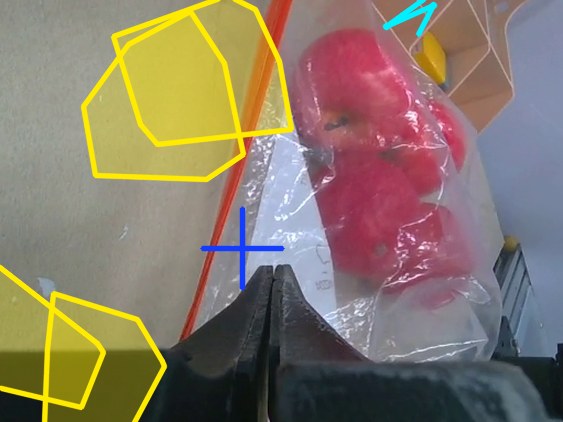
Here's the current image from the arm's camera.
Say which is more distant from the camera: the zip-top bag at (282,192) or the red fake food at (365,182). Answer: the red fake food
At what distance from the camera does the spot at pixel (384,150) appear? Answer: approximately 24.1 cm
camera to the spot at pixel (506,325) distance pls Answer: approximately 53.8 cm
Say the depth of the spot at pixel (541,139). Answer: approximately 62.3 cm
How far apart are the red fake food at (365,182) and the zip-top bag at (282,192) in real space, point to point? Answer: approximately 5.5 cm
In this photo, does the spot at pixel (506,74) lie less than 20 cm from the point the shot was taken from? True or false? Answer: false
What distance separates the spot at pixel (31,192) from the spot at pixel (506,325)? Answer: approximately 55.8 cm
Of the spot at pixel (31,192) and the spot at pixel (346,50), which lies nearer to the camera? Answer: the spot at pixel (31,192)
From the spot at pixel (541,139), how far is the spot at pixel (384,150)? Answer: approximately 51.2 cm
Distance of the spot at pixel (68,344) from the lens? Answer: approximately 16.0 cm
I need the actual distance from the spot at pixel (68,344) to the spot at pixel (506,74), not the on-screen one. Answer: approximately 47.5 cm
